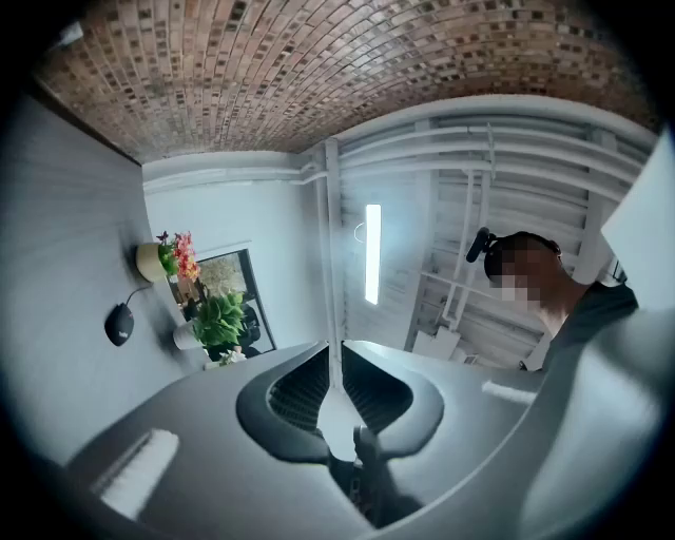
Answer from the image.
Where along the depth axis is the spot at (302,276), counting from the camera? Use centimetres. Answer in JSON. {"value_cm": 298.9}
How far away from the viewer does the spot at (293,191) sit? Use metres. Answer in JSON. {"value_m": 2.338}
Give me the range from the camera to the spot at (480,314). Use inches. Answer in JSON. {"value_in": 59.0}
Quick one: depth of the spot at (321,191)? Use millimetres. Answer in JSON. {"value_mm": 2185}
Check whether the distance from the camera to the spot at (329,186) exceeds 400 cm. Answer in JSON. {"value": false}
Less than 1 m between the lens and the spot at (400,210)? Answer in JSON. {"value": false}
